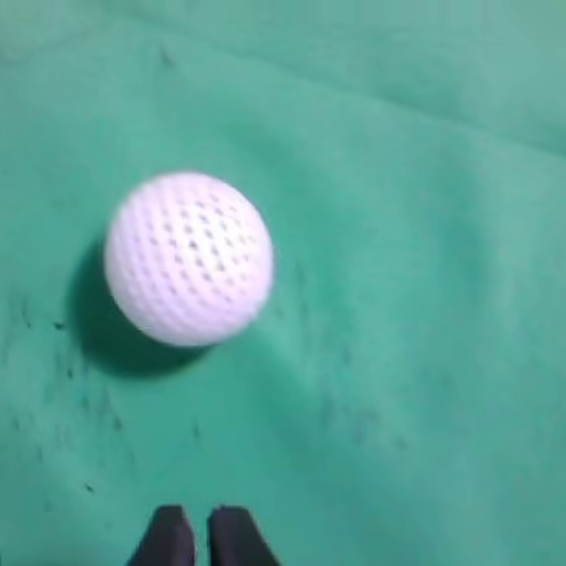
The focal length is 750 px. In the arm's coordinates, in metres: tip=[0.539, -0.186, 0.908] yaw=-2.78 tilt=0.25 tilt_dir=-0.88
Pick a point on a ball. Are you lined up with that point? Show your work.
Ball: pixel (190, 253)
Where the gripper would land: (216, 367)
Error right in the image ≈ -0.005 m
Error up in the image ≈ 0.035 m
Image right, in the arm's axes = (cos(yaw), sin(yaw)) = (cos(-2.78), sin(-2.78)) = (-0.935, -0.354)
Image up, in the arm's axes = (-sin(yaw), cos(yaw)) = (0.354, -0.935)
Move = error right × image right + error up × image up = -0.005 × (-0.935, -0.354) + 0.035 × (0.354, -0.935) = (0.017, -0.031) m
New position = tip + move = (0.539, -0.186) + (0.017, -0.031) = (0.556, -0.217) m
Distance to move = √(0.017² + (-0.031)²) = 0.035 m
Lined up (within 0.02 m)? 0.035 ≥ 0.02, so no
